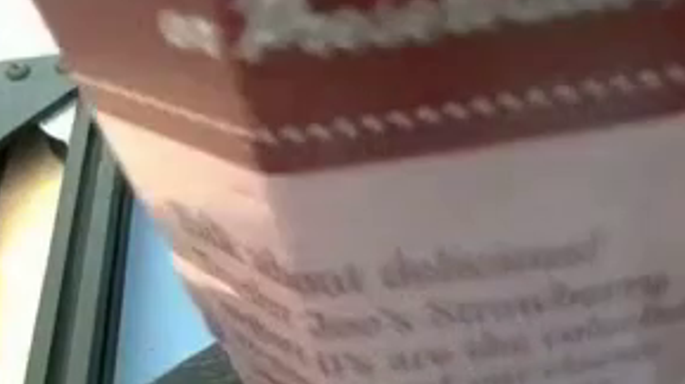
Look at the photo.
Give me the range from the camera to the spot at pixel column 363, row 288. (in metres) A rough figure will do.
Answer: Roughly 0.06 m
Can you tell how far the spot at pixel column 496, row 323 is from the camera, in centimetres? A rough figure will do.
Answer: Roughly 6 cm
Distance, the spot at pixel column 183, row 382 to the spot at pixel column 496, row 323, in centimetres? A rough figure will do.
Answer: Roughly 4 cm
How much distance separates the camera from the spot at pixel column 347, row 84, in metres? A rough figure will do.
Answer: Roughly 0.05 m
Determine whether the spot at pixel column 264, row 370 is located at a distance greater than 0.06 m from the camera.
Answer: Yes
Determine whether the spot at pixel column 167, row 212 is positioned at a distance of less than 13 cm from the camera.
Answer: Yes
